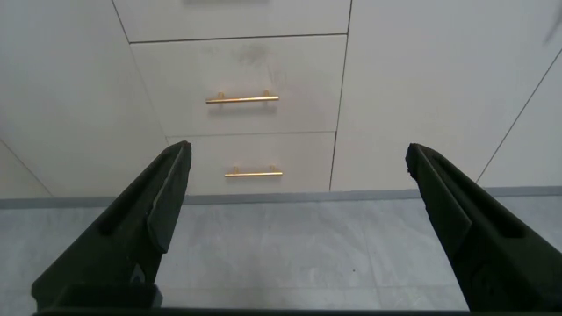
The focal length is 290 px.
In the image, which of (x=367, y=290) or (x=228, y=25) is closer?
(x=228, y=25)

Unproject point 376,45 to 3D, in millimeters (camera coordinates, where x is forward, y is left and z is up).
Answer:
(548, -185, 215)

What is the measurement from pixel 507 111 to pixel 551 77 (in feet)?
0.32

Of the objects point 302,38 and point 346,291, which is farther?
point 346,291

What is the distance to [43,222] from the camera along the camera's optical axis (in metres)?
0.91

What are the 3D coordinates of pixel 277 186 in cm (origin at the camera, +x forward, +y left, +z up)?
(85.0, 0.9, -8.7)

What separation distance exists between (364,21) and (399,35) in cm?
7.5

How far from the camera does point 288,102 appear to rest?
2.066ft

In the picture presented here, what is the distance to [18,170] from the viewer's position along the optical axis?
2.572ft

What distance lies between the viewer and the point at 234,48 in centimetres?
54.1

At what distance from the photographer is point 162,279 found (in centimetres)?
78.3

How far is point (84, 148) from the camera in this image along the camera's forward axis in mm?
724

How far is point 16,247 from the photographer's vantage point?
0.85 m

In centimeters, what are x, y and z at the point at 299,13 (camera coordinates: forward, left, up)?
(50.3, -3.4, 25.3)

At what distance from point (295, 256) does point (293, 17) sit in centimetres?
60.6

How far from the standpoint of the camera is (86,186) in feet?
2.77

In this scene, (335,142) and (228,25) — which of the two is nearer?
(228,25)

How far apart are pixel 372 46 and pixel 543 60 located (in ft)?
1.16

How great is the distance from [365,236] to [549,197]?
0.64 metres

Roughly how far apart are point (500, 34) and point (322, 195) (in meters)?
0.58

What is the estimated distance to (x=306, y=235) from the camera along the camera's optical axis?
83.6 cm
